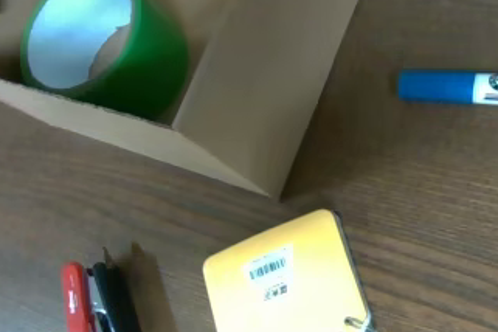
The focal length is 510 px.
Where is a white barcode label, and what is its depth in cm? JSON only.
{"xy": [267, 270], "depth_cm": 26.0}
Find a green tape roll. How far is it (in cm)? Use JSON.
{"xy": [103, 41], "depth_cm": 33.9}
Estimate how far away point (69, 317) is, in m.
0.287
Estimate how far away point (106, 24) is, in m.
0.333
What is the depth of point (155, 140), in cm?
23.7
